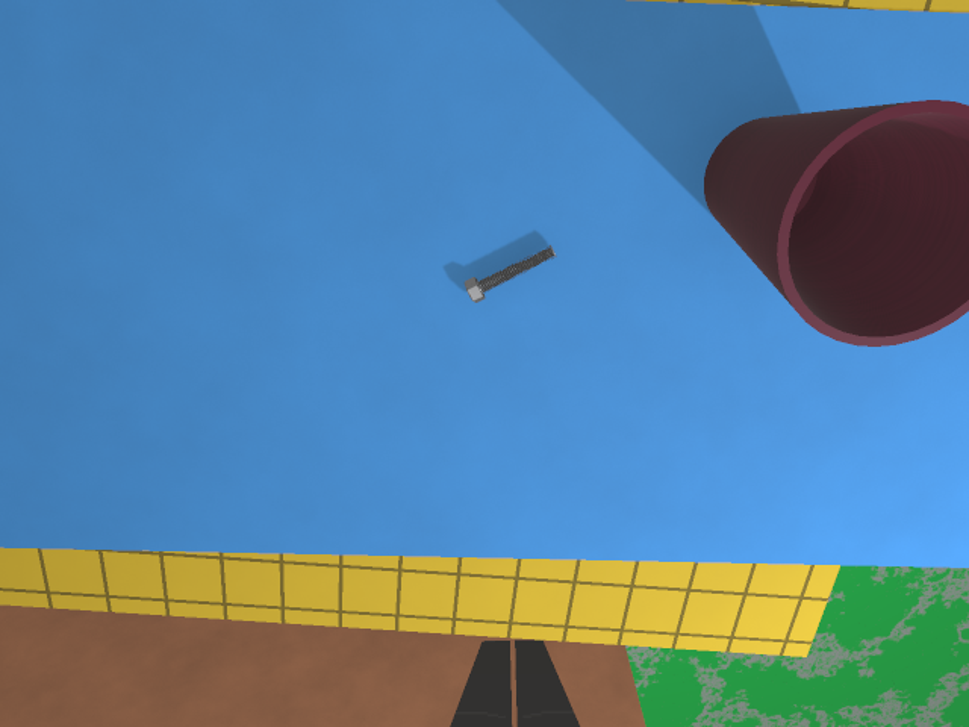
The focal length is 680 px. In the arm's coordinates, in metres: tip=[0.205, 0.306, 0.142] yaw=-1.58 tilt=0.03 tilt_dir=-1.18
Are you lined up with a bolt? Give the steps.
Bolt: at (504, 274)
Spot straight below the gripper: (492, 304)
Gap right in the picture: about 0.006 m
Gap up in the picture: about 0.015 m
Picture right, in the arm's axes = (cos(yaw), sin(yaw)) = (cos(-1.58), sin(-1.58)) = (-0.009, -1.000)
Picture up, in the arm's axes = (-sin(yaw), cos(yaw)) = (1.000, -0.009)
Move = gap right * picture right + gap up * picture up = 0.006 * (-0.009, -1.000) + 0.015 * (1.000, -0.009) = (0.015, -0.006) m
Goal = tip + move = (0.205, 0.306) + (0.015, -0.006) = (0.220, 0.300) m
Distance to move = sqrt(0.015^2 + (-0.006)^2) = 0.016 m
Lined up (within 0.02 m)? 0.016 < 0.02, so yes
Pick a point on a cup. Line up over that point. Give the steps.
Cup: at (854, 215)
Spot straight below the gripper: (492, 304)
Gap right in the picture: about 0.134 m
Gap up in the picture: about 0.041 m
Picture right, in the arm's axes = (cos(yaw), sin(yaw)) = (cos(-1.58), sin(-1.58)) = (-0.009, -1.000)
Picture up, in the arm's axes = (-sin(yaw), cos(yaw)) = (1.000, -0.009)
Move = gap right * picture right + gap up * picture up = 0.134 * (-0.009, -1.000) + 0.041 * (1.000, -0.009) = (0.040, -0.134) m
Goal = tip + move = (0.205, 0.306) + (0.040, -0.134) = (0.245, 0.172) m
Distance to move = sqrt(0.040^2 + (-0.134)^2) = 0.140 m
Lined up before moving (within 0.02 m)? 0.140 >= 0.02, so no
